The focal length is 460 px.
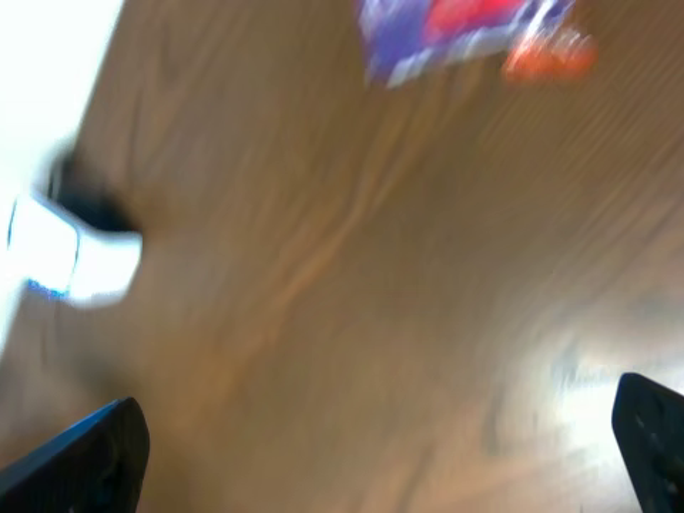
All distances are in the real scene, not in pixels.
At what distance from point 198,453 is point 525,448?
42.1 centimetres

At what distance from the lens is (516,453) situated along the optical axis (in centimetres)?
37.8

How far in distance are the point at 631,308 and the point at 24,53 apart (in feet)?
1.901

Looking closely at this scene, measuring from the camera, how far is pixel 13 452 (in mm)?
917

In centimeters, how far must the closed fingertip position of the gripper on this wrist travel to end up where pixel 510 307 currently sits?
28.7

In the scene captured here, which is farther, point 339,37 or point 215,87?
point 215,87

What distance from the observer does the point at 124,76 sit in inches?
20.43

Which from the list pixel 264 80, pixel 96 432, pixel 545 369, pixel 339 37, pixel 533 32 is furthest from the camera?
pixel 264 80

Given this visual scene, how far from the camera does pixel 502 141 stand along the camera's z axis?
1.077 feet

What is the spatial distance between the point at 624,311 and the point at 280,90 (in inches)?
13.10

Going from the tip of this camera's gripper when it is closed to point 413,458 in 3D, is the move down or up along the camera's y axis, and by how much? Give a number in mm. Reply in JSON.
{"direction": "down", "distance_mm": 156}

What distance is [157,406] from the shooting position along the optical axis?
0.630 metres

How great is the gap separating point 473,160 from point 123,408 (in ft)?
1.010

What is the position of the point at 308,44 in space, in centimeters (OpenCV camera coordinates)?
(-2.8, -18.0, 39.3)

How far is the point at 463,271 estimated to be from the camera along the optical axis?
1.203ft

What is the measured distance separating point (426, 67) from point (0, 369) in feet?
3.010

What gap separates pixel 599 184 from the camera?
0.991ft

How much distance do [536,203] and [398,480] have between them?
11.76 inches

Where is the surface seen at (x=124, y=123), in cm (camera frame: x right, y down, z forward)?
(-24.6, -15.2, 53.6)

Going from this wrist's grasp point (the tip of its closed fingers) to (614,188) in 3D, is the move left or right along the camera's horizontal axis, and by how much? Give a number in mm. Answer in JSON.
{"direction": "right", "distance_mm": 177}

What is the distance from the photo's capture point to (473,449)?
15.68 inches

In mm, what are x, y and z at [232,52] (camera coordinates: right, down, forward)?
(-101, -191, 435)

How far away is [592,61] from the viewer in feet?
0.945

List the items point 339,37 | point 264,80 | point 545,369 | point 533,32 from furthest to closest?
point 264,80
point 339,37
point 545,369
point 533,32

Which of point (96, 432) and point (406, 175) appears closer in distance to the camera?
point (96, 432)

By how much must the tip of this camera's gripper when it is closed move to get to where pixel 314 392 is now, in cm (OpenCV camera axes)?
(-3.3, 10.6, 38.5)

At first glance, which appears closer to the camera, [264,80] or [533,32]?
[533,32]
